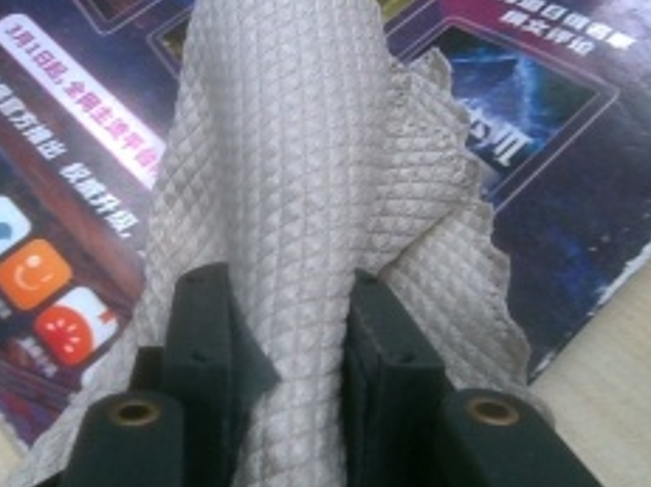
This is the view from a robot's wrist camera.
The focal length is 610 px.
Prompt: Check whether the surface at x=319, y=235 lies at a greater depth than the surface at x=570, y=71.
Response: no

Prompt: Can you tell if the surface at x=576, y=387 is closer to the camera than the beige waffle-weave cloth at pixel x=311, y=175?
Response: no

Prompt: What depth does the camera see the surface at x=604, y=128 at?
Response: roughly 14.4cm

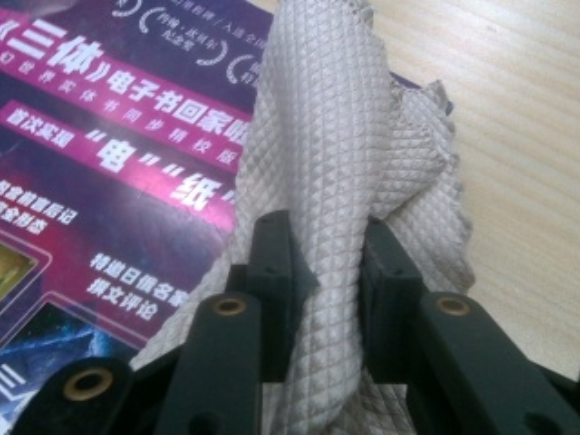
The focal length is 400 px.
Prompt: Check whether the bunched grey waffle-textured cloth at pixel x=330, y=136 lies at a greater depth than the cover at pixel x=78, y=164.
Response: no

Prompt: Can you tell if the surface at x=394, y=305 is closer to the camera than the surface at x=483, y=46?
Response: yes

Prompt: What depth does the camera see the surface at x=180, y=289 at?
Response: roughly 11.2cm

